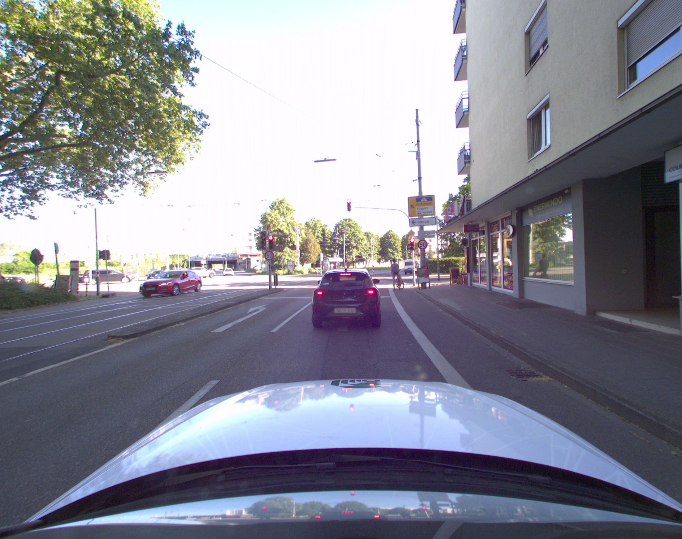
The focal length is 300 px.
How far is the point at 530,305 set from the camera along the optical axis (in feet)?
28.2

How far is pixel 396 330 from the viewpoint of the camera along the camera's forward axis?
6.90m

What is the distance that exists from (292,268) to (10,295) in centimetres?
4319

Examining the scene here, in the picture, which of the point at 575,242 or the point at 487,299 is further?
the point at 487,299

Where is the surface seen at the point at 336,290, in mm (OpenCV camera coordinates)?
(-88, 489, 7148)

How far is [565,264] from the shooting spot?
877cm

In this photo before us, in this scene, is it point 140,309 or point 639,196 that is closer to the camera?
point 639,196

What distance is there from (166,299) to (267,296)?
17.6 ft

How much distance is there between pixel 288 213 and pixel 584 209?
5561cm

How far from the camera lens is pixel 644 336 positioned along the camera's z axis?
15.9ft

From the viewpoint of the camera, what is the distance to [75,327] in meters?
8.30

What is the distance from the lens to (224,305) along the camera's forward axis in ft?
36.6

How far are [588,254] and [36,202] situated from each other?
2570 centimetres

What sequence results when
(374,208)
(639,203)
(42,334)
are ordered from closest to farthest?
1. (639,203)
2. (42,334)
3. (374,208)

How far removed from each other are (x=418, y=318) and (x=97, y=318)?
32.5 feet

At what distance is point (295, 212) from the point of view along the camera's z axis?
6245cm

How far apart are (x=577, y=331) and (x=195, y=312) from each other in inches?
389

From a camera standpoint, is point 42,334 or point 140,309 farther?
point 140,309

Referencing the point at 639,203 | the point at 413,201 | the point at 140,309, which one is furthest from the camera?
the point at 413,201

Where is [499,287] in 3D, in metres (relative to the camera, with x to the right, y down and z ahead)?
(6.72, 0.74, 12.49)

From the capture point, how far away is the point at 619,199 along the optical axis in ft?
22.0

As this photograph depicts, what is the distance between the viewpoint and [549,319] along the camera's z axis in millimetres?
6609

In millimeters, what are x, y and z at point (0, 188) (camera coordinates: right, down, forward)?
(-19639, -4621, 18025)
